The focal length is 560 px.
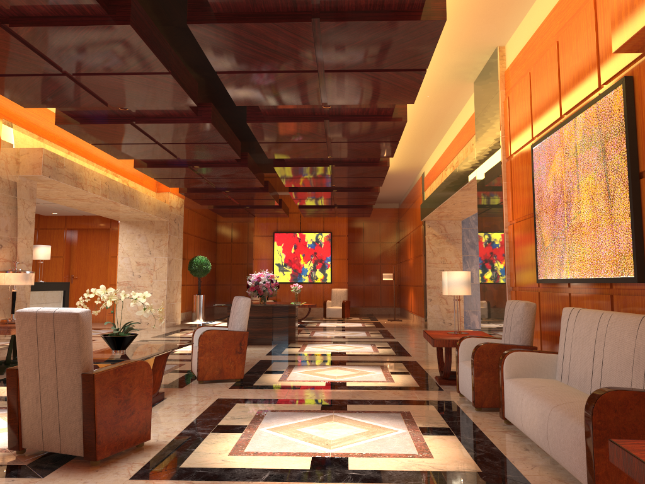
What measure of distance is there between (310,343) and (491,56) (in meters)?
5.97

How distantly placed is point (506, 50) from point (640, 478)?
245 inches

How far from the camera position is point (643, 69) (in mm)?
3806

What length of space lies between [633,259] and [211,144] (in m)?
6.39

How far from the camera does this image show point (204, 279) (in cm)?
1949

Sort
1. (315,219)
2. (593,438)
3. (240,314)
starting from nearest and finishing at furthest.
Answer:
1. (593,438)
2. (240,314)
3. (315,219)

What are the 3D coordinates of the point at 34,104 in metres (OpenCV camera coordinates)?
(-3.50, -1.40, 6.78)

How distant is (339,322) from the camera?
53.7 ft

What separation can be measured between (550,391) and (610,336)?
55 centimetres

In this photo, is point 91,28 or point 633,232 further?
point 91,28

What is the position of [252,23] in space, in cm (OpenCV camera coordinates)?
(-59, -164, 466)

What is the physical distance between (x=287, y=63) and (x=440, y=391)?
372 centimetres

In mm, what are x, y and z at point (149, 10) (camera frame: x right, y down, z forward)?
(-1939, -2346, 6260)

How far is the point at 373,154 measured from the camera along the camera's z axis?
9.35m

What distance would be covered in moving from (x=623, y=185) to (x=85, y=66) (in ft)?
16.3

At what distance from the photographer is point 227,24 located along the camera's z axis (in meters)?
4.68

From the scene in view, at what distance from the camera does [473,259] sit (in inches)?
561

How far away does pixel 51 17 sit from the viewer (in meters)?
4.73

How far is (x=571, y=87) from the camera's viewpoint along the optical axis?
197 inches

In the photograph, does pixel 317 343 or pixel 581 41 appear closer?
pixel 581 41

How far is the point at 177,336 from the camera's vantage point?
11969mm

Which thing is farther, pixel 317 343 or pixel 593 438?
pixel 317 343

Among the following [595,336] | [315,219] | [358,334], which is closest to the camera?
[595,336]
